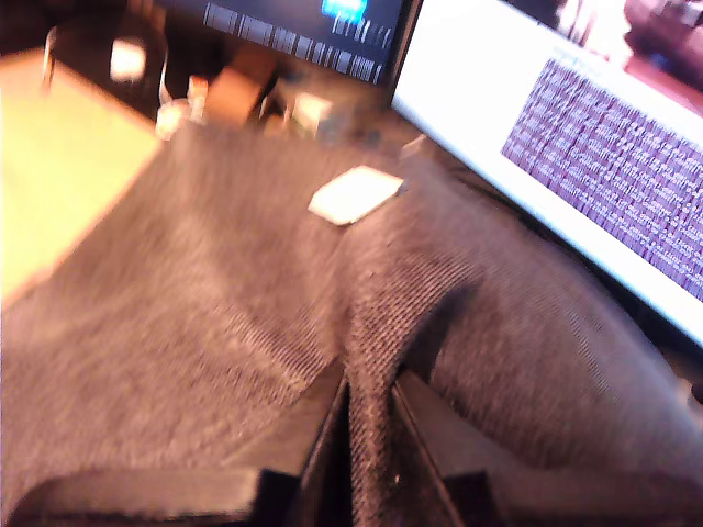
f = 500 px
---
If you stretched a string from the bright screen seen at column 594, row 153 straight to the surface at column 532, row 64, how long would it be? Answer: Approx. 102 millimeters.
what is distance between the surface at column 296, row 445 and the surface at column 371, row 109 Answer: Approx. 684 millimeters.
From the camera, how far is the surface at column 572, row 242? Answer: Approx. 502 millimeters.
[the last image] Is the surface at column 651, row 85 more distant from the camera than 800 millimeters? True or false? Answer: False.
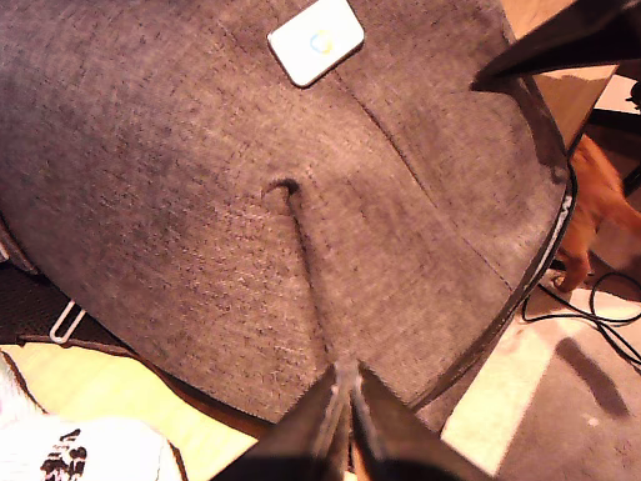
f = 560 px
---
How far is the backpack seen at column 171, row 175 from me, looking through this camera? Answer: Approx. 250 millimeters.
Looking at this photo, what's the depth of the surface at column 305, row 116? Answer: Approx. 255 millimeters.
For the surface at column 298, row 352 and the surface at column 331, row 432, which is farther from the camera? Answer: The surface at column 298, row 352.
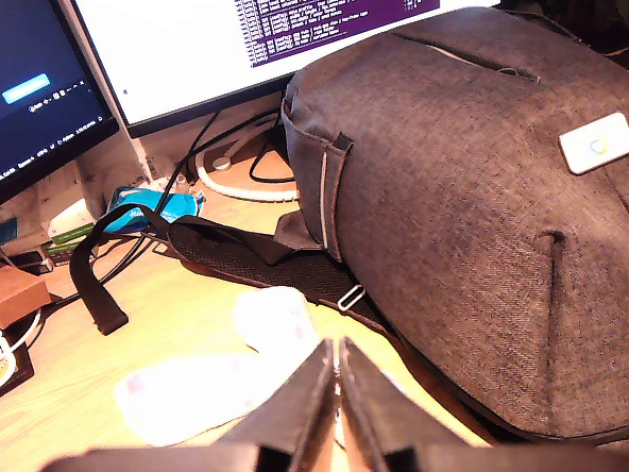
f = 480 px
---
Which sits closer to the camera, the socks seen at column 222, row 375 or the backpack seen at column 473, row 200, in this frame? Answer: The backpack.
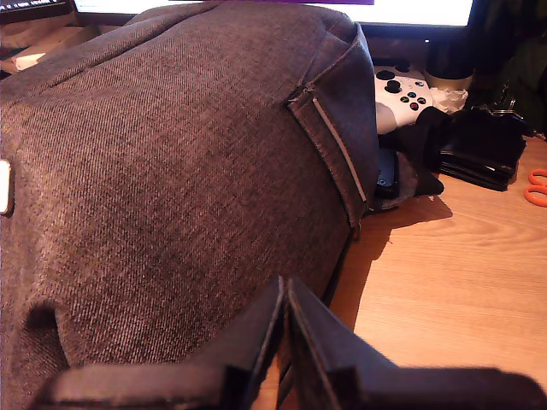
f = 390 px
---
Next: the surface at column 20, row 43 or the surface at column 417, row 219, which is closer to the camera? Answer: The surface at column 417, row 219.
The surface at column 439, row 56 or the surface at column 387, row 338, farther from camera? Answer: The surface at column 439, row 56.
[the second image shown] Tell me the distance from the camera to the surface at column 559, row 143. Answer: Approx. 342 millimeters.
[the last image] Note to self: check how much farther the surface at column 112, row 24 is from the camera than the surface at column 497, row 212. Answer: Approx. 154 millimeters.
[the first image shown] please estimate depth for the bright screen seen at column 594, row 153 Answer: Approx. 455 millimeters.
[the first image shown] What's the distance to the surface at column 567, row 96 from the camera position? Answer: Approx. 456 millimeters.
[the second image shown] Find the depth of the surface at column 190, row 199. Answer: Approx. 248 millimeters.
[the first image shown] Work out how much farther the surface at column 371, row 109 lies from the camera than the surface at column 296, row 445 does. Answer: Approx. 633 millimeters.
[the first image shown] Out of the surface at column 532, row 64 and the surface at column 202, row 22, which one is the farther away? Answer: The surface at column 202, row 22.
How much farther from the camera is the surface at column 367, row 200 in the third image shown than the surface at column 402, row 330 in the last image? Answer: 79 millimeters.
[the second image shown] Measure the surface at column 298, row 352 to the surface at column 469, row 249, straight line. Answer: Approx. 103 millimeters.
